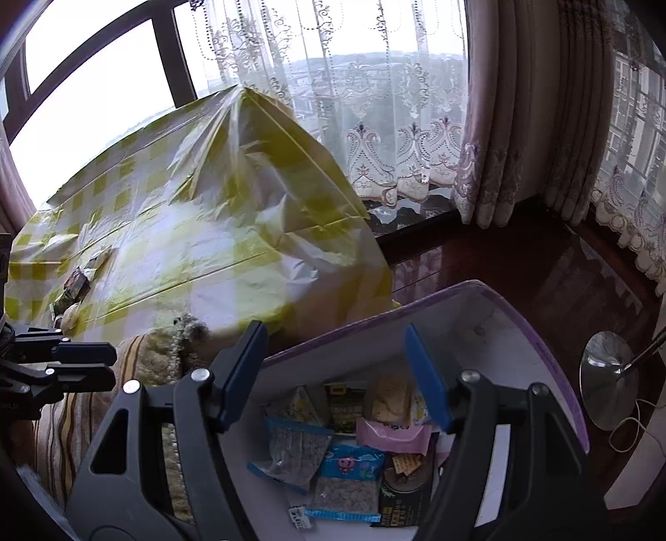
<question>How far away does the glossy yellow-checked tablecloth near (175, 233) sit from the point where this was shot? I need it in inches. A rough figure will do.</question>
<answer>14 inches</answer>
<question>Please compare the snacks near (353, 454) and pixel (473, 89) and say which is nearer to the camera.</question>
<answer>The snacks near (353, 454)</answer>
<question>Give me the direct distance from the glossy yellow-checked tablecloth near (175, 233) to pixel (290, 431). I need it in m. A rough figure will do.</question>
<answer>0.32 metres</answer>
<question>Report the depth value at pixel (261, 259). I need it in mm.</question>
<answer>274 millimetres</answer>
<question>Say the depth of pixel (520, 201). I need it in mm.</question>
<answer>1136 millimetres</answer>
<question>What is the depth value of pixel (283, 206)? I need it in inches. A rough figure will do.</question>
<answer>11 inches</answer>
